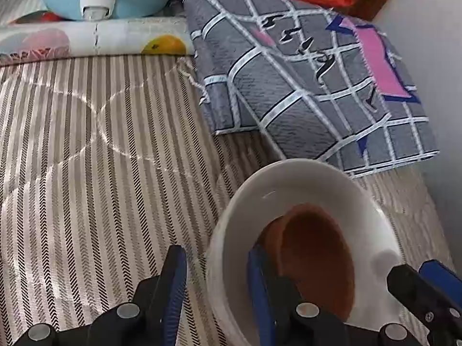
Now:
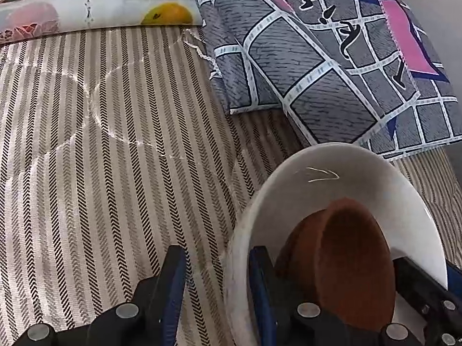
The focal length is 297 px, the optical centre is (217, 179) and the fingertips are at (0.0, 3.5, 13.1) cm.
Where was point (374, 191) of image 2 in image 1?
[335, 200]
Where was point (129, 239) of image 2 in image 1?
[130, 238]
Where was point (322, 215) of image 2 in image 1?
[284, 217]
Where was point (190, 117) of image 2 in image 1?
[183, 136]
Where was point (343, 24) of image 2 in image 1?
[319, 54]
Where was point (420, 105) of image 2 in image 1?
[391, 125]
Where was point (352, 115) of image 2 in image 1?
[316, 136]
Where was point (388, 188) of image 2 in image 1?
[347, 197]
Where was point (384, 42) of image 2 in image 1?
[358, 69]
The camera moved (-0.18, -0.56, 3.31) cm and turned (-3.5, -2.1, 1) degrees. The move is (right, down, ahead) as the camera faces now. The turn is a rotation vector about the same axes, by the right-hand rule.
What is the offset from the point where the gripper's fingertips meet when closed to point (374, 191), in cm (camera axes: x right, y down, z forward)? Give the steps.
In image 1: (335, 200)
Lens distortion: too large to triangulate
Depth ≈ 14.3 cm
Right of the camera ≈ 8.4 cm
Down from the camera ≈ 0.6 cm
Offset = (right, down, depth) − fingertips = (8.4, 0.6, 14.3) − (0.0, 3.5, 13.1) = (8.4, -2.9, 1.2) cm
If I closed now, would that point be between the fingertips? no
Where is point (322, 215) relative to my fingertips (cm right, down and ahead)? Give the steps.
In image 1: (284, 217)
Lens distortion: too large to triangulate
Depth ≈ 11.8 cm
Right of the camera ≈ 4.4 cm
Down from the camera ≈ 1.5 cm
Offset = (right, down, depth) − fingertips = (4.4, 1.5, 11.8) − (0.0, 3.5, 13.1) = (4.4, -2.0, -1.3) cm
If I closed now, would that point be between the fingertips? no
